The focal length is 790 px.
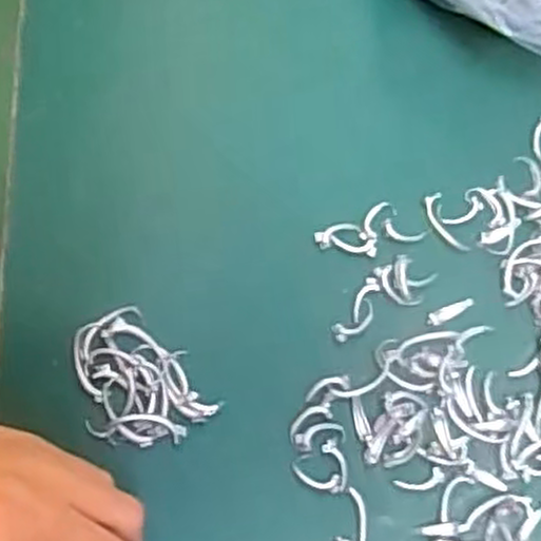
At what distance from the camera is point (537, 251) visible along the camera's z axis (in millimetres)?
362

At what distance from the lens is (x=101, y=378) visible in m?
0.32

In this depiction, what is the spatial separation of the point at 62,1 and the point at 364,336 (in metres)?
0.21

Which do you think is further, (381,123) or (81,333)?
(381,123)

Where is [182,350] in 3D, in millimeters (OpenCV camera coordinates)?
(-38, 33, 335)

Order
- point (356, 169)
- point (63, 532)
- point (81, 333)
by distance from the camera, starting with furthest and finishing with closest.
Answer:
point (356, 169) > point (81, 333) > point (63, 532)

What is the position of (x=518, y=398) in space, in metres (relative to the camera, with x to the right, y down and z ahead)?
(0.103, 0.053, 0.348)

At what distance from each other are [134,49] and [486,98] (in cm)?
16.8

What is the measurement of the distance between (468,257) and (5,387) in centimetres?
20.7

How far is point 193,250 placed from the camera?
0.35 m

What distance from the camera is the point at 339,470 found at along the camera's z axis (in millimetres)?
333

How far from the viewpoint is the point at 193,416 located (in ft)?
1.08

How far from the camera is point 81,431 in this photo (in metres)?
0.32

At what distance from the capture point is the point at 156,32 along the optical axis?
361 mm

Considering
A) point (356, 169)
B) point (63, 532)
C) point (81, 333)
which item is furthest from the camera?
point (356, 169)

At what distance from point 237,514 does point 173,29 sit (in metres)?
0.22

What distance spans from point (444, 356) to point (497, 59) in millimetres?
149

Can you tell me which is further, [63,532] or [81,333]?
[81,333]

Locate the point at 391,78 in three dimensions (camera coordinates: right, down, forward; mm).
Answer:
(57, -91, 374)

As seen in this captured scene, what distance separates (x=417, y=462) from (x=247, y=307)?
94 millimetres

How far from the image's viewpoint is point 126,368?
0.33m

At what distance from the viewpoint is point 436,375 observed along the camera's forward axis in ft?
1.13

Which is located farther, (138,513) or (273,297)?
(273,297)
